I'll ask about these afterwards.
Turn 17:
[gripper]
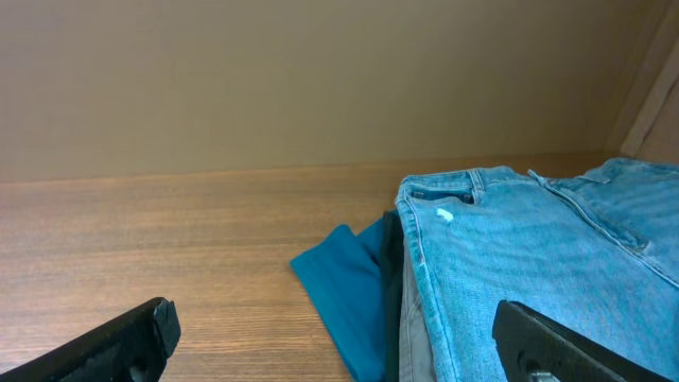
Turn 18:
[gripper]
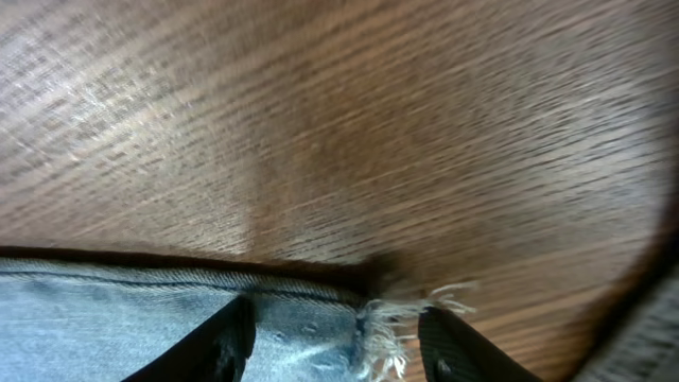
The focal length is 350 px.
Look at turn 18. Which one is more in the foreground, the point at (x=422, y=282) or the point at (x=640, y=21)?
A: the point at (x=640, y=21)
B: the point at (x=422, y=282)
A: the point at (x=640, y=21)

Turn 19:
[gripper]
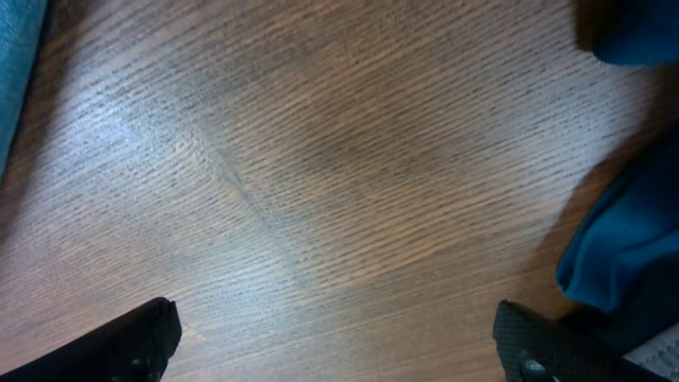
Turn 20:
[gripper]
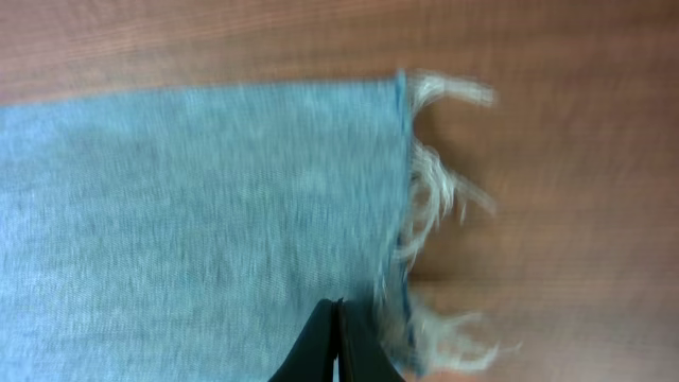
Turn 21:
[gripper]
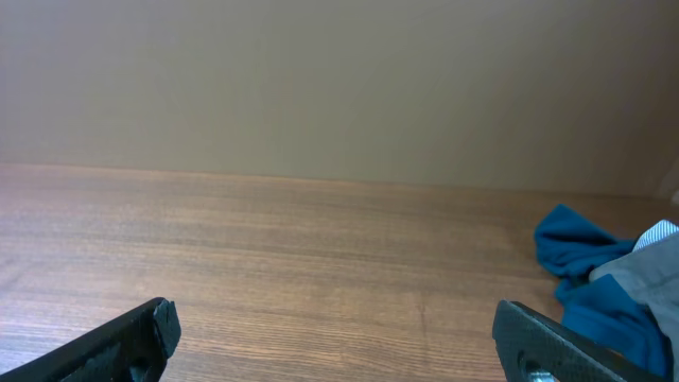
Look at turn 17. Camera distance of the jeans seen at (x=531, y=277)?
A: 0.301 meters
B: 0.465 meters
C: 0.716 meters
A: 0.301 meters

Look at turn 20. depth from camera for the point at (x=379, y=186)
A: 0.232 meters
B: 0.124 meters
B: 0.124 meters

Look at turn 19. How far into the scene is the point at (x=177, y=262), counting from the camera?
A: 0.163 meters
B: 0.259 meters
A: 0.163 meters

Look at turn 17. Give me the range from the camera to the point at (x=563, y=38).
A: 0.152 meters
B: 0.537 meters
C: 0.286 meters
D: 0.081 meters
B: 0.537 meters

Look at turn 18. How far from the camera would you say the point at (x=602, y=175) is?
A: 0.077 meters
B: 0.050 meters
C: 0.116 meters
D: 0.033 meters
A: 0.077 meters

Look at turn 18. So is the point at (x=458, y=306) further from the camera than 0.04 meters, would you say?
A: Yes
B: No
A: Yes

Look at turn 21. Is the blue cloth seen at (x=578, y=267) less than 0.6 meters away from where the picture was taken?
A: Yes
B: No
A: Yes

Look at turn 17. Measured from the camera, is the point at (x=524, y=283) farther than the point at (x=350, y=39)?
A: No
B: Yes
A: No

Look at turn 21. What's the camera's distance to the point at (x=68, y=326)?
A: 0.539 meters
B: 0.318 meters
B: 0.318 meters

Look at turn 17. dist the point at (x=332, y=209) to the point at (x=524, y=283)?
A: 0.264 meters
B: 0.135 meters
A: 0.264 meters

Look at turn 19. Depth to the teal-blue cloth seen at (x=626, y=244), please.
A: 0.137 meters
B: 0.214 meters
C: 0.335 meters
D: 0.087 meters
A: 0.137 meters

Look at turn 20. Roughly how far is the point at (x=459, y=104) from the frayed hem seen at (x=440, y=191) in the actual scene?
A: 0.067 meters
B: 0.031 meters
B: 0.031 meters

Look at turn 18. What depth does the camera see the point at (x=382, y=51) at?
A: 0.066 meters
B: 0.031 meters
A: 0.066 meters

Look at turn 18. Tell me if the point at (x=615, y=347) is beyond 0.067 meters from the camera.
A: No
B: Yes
B: Yes

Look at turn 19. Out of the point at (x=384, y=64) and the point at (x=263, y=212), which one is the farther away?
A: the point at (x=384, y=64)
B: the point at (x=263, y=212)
B: the point at (x=263, y=212)

